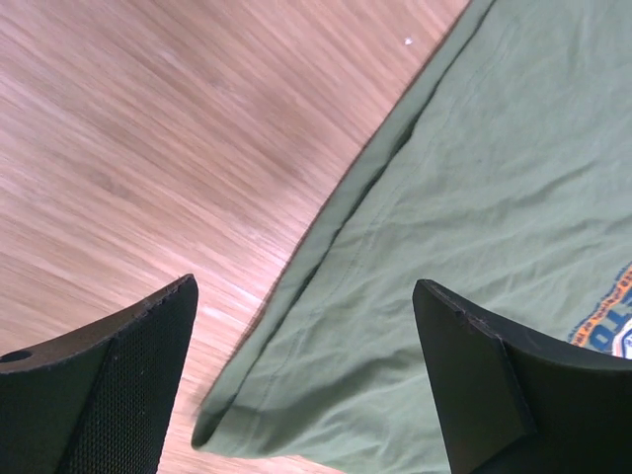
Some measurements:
Question: Is the gripper pointing at the green cloth near <488, 190> tightly enough, meaning within 4.9 centimeters? Yes or no?
Answer: no

Question: How far ahead of the fingertips is the green cloth near <488, 190>, measured along the gripper's pointing direction, in cm?
Answer: 9.7 centimeters

